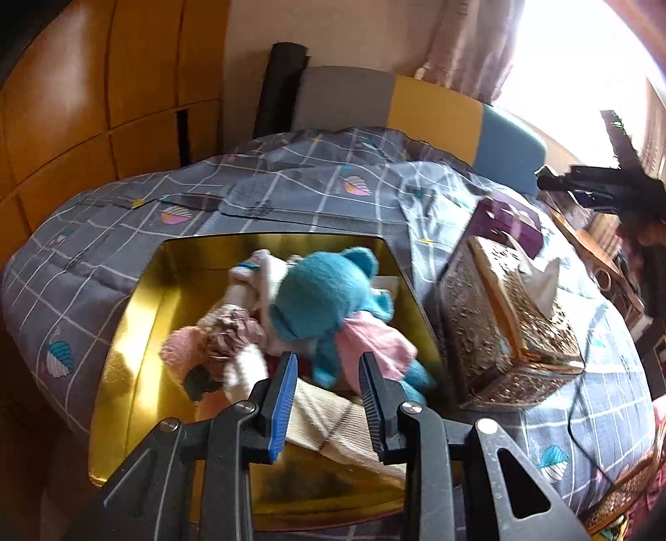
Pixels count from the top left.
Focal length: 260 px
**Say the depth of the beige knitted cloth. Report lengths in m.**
0.160 m

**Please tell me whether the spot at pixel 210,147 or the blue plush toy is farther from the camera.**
the spot at pixel 210,147

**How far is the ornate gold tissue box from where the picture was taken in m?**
0.164 m

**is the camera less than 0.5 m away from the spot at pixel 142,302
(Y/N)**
Y

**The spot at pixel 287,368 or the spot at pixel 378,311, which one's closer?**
the spot at pixel 287,368

